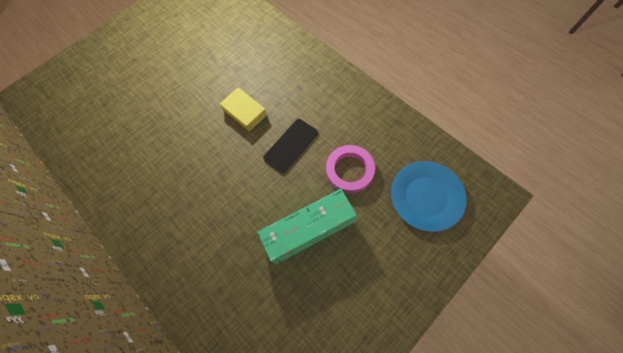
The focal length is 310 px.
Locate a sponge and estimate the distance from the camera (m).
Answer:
(244,109), 0.783 m

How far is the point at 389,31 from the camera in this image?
195.5cm

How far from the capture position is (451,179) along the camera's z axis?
71.3 centimetres

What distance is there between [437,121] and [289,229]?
136.7cm

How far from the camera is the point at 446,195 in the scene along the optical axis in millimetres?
710

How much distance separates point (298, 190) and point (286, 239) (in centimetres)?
14.4

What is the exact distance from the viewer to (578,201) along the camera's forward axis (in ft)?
4.963

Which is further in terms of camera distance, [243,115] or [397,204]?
[243,115]

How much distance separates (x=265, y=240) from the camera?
2.069ft

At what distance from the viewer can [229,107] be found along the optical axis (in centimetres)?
78.9

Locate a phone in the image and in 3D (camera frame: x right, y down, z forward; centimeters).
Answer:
(290, 145), at (-5.2, -7.6, 77.2)

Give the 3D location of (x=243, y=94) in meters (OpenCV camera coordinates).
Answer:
(-0.176, -0.212, 0.801)

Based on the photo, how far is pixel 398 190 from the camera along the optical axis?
0.711 m

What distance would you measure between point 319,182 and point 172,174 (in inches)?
14.51

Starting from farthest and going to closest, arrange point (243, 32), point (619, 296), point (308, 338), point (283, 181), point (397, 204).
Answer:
point (619, 296) > point (243, 32) > point (283, 181) > point (397, 204) > point (308, 338)

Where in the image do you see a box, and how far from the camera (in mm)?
(307,226), 636 mm

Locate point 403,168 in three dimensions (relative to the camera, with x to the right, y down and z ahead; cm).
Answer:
(21.7, -2.0, 72.6)

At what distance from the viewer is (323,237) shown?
67.3cm

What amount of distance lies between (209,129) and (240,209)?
237 mm

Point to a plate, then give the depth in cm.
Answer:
(428, 196), 71.1 cm
